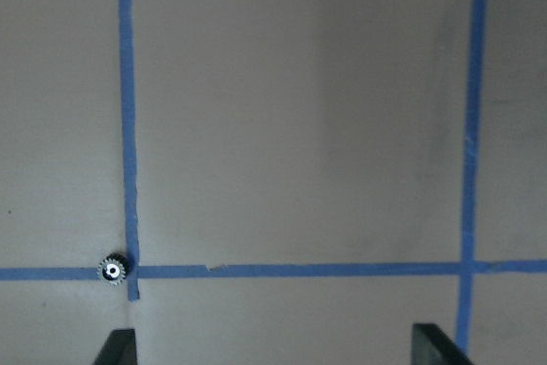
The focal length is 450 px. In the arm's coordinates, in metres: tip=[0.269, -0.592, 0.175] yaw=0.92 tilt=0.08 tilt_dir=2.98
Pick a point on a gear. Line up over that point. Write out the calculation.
Gear: at (113, 270)
Where the gripper would land: (263, 241)
Offset right in the picture ≈ -0.112 m
Offset up in the picture ≈ -0.020 m
Picture right, in the arm's axes = (cos(yaw), sin(yaw)) = (cos(0.92), sin(0.92)) = (0.606, 0.796)
Picture up, in the arm's axes = (-sin(yaw), cos(yaw)) = (-0.796, 0.606)
Move = offset right · picture right + offset up · picture up = -0.112 · (0.606, 0.796) + (-0.020) · (-0.796, 0.606) = (-0.052, -0.101) m
New position = tip + move = (0.269, -0.592) + (-0.052, -0.101) = (0.217, -0.693) m
Distance to move = √((-0.052)² + (-0.101)²) = 0.114 m
Already lined up (within 0.02 m)? 0.114 ≥ 0.02, so no
